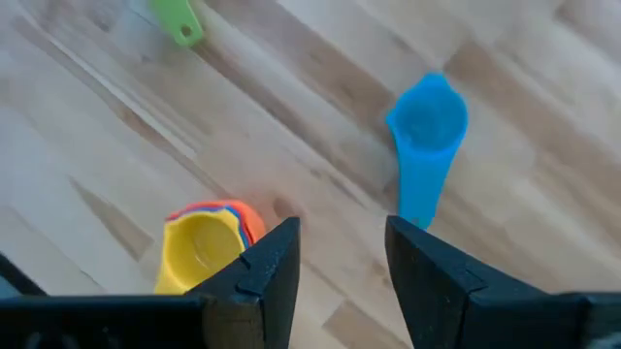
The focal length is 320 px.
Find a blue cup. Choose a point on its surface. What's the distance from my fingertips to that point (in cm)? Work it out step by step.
Where the fingertips would meet: at (347, 229), depth ≈ 10.9 cm
Blue cup: at (428, 116), depth ≈ 27.7 cm
Forward = object depth − fingertip depth = 27.7 − 10.9 = 16.8 cm
Right of the fingertips ≈ 8.8 cm
Down from the fingertips ≈ -7.1 cm
Straight-line distance = √(forward² + right² + down²) = √(16.8² + 8.8² + (-7.1)²) = 20.3 cm
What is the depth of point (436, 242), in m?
0.083
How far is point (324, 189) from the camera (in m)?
0.307
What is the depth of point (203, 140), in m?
0.318
